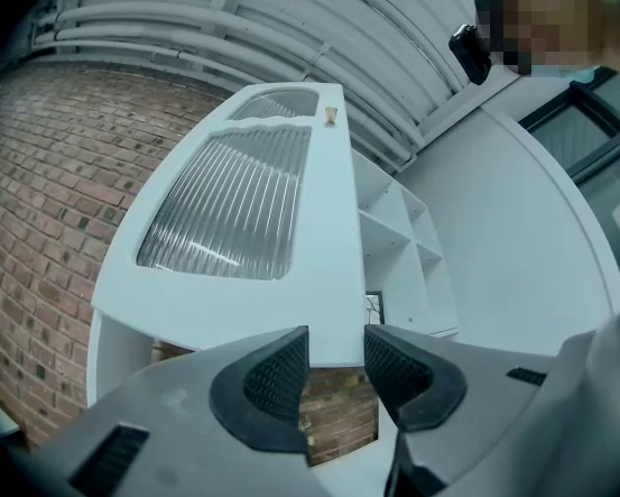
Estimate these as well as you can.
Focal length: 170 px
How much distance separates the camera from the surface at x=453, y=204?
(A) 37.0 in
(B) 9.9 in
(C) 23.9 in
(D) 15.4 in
A
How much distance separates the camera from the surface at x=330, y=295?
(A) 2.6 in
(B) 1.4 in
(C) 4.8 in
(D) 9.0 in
C
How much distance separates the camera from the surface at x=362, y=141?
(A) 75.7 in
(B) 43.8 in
B
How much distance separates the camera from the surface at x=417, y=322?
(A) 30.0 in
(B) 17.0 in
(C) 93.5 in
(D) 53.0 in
B
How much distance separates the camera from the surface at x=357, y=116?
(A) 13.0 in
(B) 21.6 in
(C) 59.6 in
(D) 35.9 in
D
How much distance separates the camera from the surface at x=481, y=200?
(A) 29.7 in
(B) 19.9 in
A
